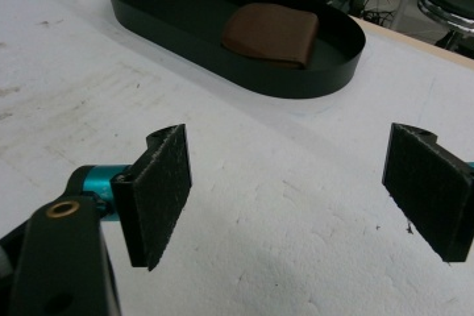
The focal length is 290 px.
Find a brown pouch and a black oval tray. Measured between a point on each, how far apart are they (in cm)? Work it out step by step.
Brown pouch: pixel (269, 33), depth ~ 26.9 cm
Black oval tray: pixel (198, 21), depth ~ 33.2 cm
Difference across the image ~ 9.1 cm
Depth difference = 33.2 - 26.9 = 6.3 cm
Total distance = sqrt(difference across the image**2 + depth difference**2) = sqrt(9.1**2 + 6.3**2) = 11.1 cm
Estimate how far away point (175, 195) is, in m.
0.10
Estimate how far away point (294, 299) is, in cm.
14.7
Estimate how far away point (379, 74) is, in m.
0.29
